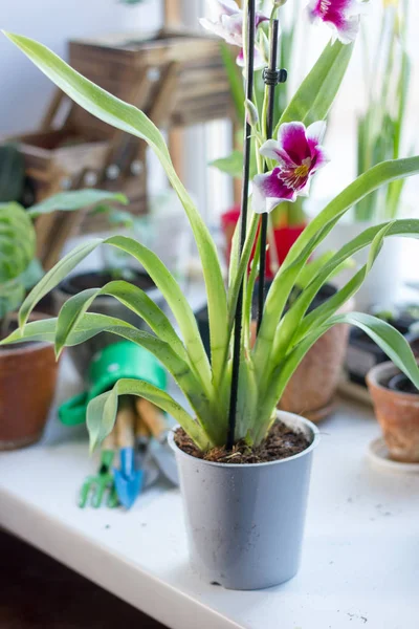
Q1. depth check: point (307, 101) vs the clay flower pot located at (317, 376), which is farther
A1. The clay flower pot located at (317, 376) is deeper.

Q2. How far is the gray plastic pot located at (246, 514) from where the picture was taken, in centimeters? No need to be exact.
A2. Its depth is about 116 centimeters.

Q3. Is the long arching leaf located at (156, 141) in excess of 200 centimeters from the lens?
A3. no

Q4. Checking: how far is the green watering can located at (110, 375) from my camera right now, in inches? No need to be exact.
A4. The green watering can located at (110, 375) sits about 57 inches away.

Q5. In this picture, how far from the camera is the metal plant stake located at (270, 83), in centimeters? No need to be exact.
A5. Depth: 109 centimeters.

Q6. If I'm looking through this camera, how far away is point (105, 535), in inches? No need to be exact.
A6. Approximately 51 inches.

